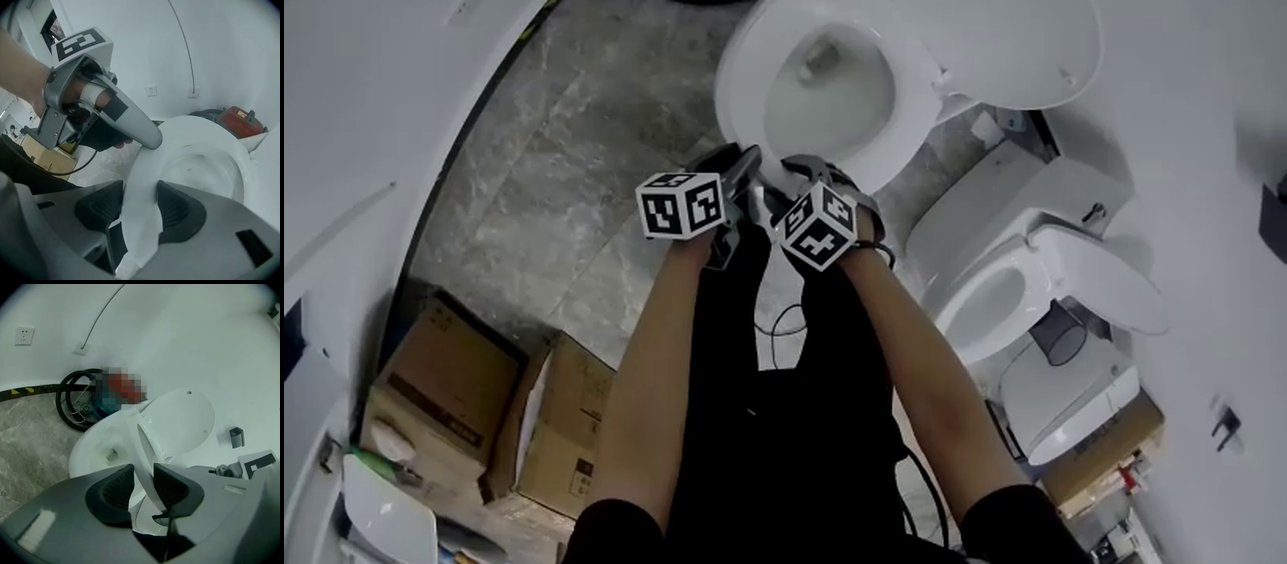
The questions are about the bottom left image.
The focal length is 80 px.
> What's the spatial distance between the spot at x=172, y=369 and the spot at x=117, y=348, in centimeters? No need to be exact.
51 centimeters
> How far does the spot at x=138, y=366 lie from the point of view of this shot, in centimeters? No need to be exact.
80 centimeters
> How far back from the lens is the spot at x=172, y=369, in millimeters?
667 millimeters
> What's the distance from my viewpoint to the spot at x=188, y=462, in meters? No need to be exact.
0.82 meters
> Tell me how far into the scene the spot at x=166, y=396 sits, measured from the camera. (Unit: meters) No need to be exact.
0.43 meters
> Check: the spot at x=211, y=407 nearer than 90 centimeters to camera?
yep
